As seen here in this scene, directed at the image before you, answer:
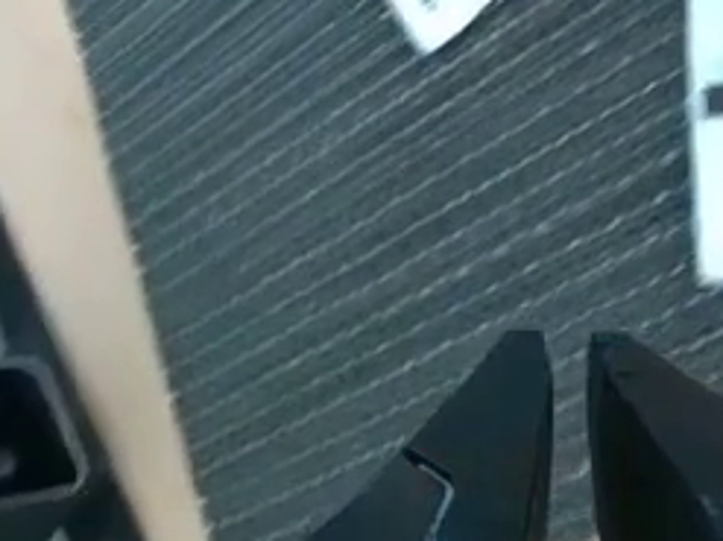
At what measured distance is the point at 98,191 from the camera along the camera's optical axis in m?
0.29

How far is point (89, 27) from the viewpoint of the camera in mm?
294

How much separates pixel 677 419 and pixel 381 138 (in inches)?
5.97

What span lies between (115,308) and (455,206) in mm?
114

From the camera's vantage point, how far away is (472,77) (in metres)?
0.21

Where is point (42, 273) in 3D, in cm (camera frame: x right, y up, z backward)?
(-9.4, 0.0, -30.0)

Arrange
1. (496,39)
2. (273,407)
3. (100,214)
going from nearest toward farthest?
(496,39) < (273,407) < (100,214)

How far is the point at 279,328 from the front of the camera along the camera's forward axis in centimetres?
24.0

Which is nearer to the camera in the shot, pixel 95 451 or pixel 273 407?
pixel 273 407

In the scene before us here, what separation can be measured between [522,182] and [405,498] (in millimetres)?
140

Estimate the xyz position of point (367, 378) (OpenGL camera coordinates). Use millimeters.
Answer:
(2, -25, -222)

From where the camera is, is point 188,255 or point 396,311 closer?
point 396,311

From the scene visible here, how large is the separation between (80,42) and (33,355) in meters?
0.09

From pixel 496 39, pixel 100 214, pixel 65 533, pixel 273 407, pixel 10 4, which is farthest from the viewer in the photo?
pixel 10 4

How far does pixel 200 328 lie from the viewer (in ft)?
0.84

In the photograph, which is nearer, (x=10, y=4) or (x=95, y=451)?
(x=95, y=451)

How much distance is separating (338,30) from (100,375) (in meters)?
0.12

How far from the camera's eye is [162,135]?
0.886 feet

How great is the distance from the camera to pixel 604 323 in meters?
0.19

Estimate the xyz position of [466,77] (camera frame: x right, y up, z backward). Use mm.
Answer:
(24, 43, -210)

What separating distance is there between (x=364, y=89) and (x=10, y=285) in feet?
0.47

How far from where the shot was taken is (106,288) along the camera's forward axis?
0.28 m

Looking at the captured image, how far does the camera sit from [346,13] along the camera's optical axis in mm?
232
